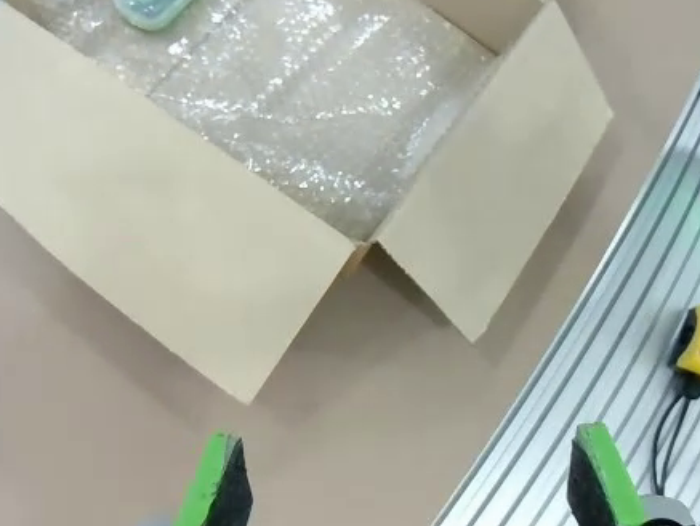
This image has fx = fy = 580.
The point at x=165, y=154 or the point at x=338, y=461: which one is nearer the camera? the point at x=165, y=154
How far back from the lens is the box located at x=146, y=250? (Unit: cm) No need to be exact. 37 cm
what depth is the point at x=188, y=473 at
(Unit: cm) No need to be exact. 40 cm
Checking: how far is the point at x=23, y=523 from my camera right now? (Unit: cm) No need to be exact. 38 cm
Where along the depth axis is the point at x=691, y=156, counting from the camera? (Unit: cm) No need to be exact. 68 cm
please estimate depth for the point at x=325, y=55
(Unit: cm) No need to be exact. 47 cm
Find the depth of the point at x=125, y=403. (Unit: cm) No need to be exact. 41 cm
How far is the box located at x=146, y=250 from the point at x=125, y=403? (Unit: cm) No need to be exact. 12 cm
